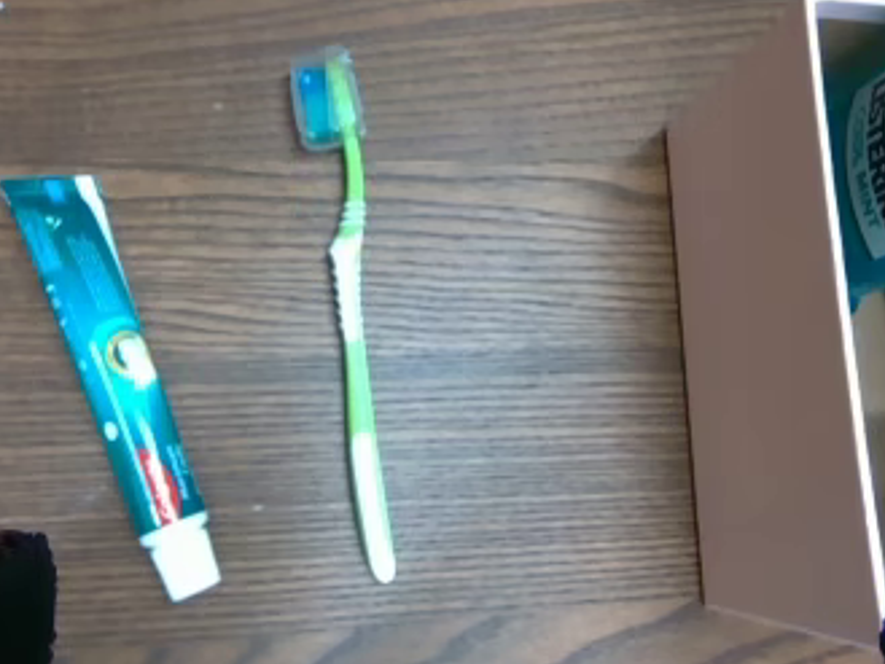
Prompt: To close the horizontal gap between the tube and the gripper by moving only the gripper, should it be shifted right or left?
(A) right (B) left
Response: B

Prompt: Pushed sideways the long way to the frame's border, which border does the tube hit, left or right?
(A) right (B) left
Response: A

